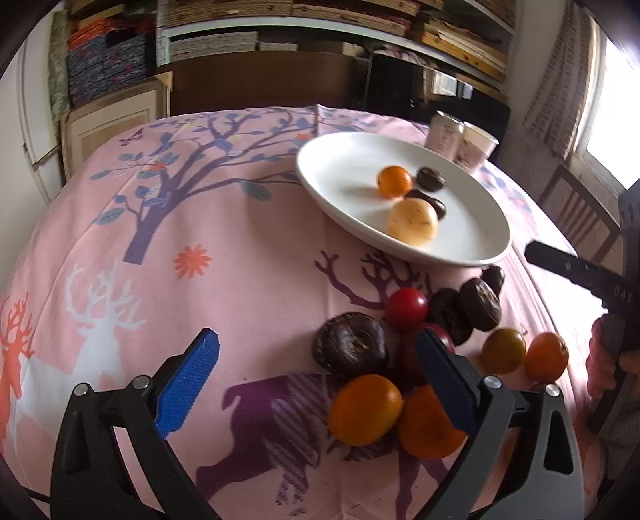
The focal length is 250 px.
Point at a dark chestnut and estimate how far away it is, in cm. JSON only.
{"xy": [350, 345], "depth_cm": 13.0}
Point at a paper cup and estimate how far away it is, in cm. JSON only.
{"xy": [476, 147], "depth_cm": 33.7}
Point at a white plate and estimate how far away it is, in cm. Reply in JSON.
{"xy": [339, 167], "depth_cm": 28.7}
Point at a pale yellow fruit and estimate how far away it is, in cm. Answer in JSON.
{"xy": [412, 223], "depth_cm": 18.4}
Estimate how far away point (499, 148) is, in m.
1.114
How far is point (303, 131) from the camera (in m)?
0.375
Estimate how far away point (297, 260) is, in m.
0.192
